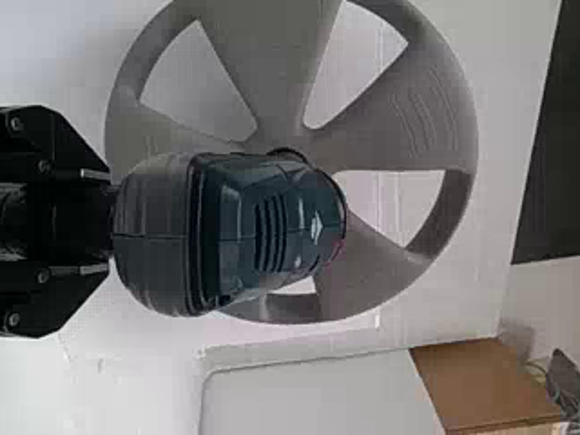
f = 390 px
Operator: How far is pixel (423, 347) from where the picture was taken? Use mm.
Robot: About 1305 millimeters from the camera.
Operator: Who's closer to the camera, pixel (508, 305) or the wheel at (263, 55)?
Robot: The wheel at (263, 55) is the nearer one.
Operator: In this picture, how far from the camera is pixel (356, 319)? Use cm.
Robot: Roughly 49 centimeters.
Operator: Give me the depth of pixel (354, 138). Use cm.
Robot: 29 centimeters, roughly.
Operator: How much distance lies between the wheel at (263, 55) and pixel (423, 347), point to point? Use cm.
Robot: About 126 centimeters, straight-line.
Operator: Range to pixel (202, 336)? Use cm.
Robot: 48 centimeters or so.
